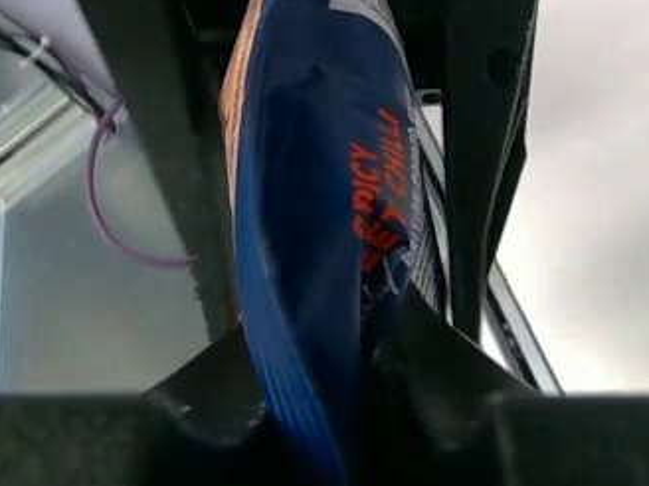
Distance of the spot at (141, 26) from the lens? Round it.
About 16 cm.
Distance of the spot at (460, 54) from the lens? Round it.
About 16 cm.
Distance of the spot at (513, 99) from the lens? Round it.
About 17 cm.
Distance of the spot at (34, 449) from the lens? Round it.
About 3 cm.
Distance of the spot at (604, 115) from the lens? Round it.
About 51 cm.
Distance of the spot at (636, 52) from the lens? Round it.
About 52 cm.
